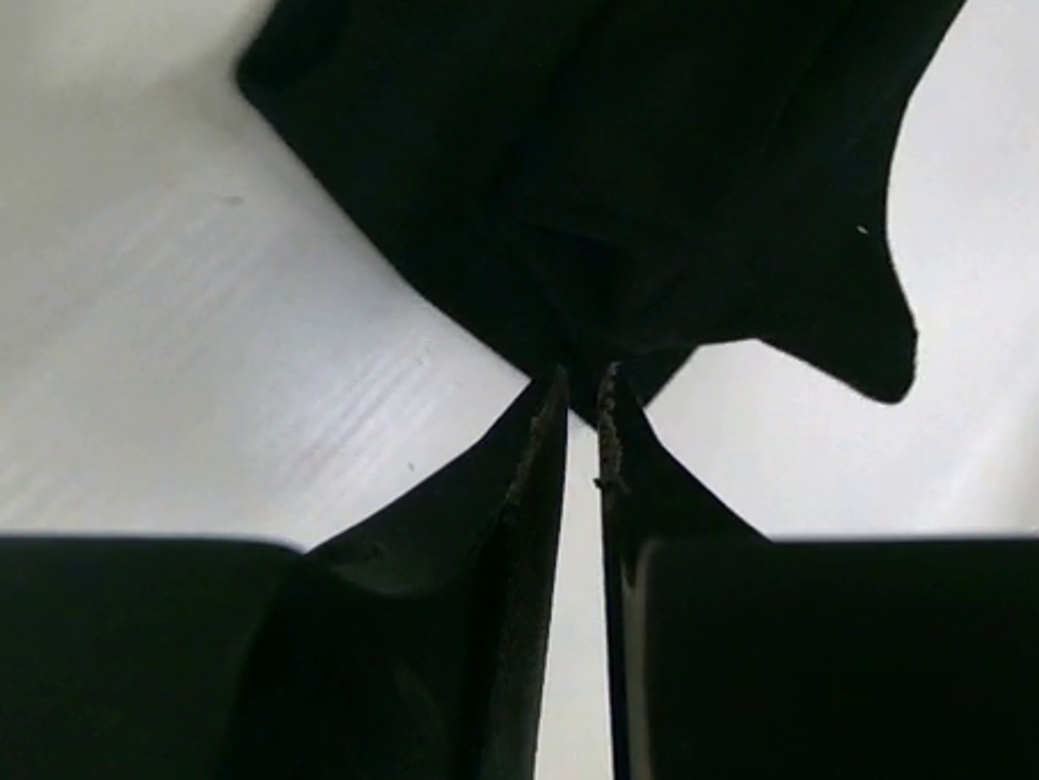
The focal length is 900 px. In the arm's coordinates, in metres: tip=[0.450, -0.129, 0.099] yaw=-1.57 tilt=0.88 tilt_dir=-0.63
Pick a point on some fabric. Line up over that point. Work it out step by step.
Fabric: at (598, 53)
Going straight down, the gripper lands at: (389, 285)
Gap right in the image ≈ 0.057 m
Gap up in the image ≈ 0.055 m
Image right, in the arm's axes = (cos(yaw), sin(yaw)) = (cos(-1.57), sin(-1.57)) = (0.001, -1.000)
Image up, in the arm's axes = (-sin(yaw), cos(yaw)) = (1.000, 0.001)
Move = gap right · image right + gap up · image up = 0.057 · (0.001, -1.000) + 0.055 · (1.000, 0.001) = (0.055, -0.057) m
Target = tip + move = (0.450, -0.129) + (0.055, -0.057) = (0.505, -0.186) m
Distance to move = √(0.055² + (-0.057)²) = 0.079 m
Lined up before the move (within 0.02 m)? 0.079 ≥ 0.02, so no
